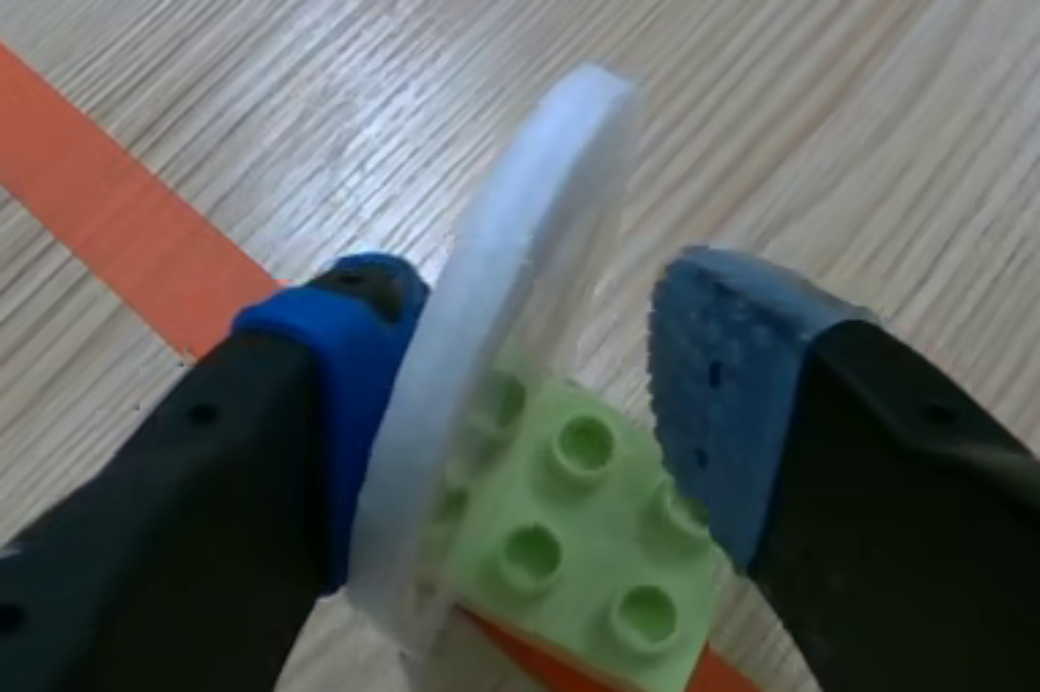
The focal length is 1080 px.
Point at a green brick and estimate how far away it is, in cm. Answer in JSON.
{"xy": [592, 540], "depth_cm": 13.8}
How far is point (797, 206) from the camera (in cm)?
18.0
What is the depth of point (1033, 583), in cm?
8.0
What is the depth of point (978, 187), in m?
0.178
